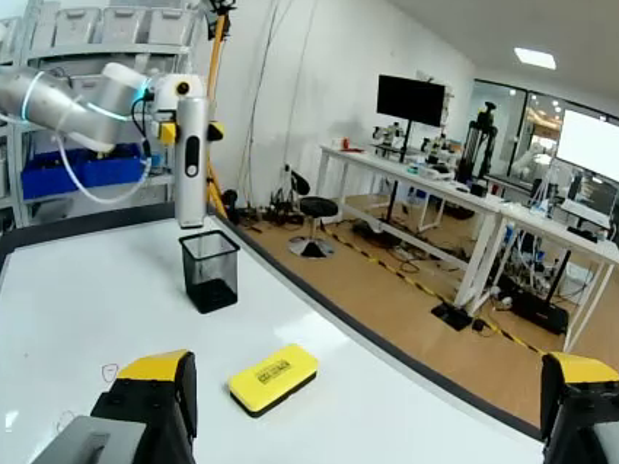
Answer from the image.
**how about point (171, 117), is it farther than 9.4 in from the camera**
yes

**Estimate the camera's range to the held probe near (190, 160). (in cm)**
about 40.1 cm

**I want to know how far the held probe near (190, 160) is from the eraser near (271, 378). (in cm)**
about 30.0 cm

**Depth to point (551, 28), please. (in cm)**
about 196.4 cm

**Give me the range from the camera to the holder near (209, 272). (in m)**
about 0.426 m

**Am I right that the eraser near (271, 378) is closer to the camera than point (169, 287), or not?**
yes

